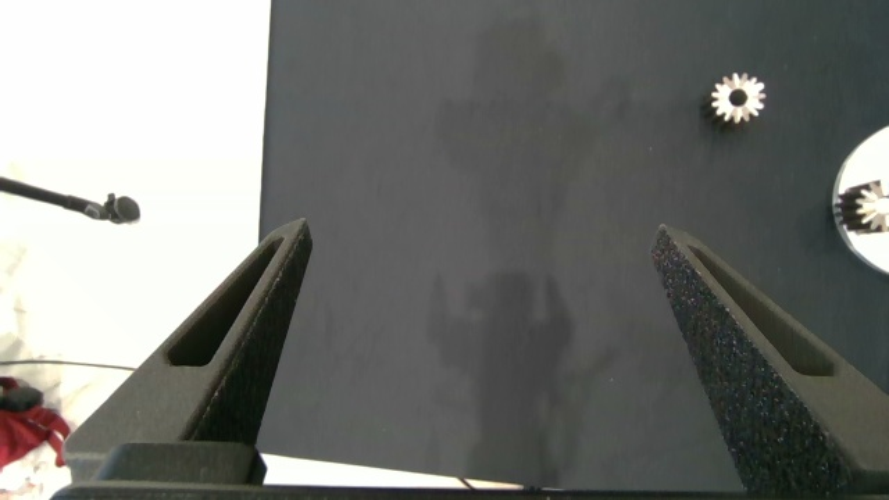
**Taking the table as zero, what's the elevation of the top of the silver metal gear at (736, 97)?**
Its top is 0.026 m up.

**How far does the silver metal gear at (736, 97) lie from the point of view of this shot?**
0.383 m.

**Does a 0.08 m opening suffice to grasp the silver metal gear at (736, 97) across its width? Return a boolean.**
true

